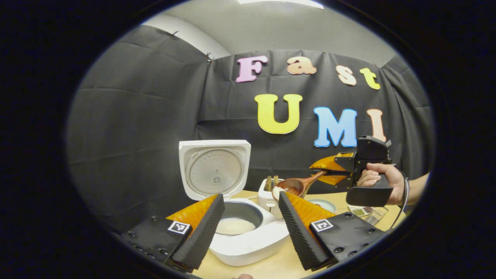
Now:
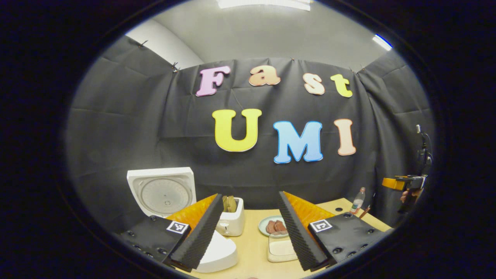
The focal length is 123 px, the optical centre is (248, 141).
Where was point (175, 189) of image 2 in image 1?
[229, 163]
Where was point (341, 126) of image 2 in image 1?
[373, 115]
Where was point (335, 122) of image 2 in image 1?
[368, 111]
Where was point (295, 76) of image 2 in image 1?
[328, 67]
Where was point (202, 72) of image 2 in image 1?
[239, 61]
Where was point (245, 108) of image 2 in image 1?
[286, 93]
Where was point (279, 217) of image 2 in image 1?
[317, 201]
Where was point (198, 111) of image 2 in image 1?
[239, 96]
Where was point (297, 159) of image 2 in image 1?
[335, 143]
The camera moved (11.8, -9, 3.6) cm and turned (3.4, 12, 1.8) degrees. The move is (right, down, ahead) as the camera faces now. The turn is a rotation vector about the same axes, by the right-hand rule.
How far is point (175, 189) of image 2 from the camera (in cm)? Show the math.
Same point in image 1: (229, 163)
Lens distortion: too large to triangulate
Depth ≈ 37.9 cm
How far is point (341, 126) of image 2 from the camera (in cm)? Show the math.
Same point in image 1: (373, 115)
Lens distortion: too large to triangulate
Depth ≈ 73.3 cm
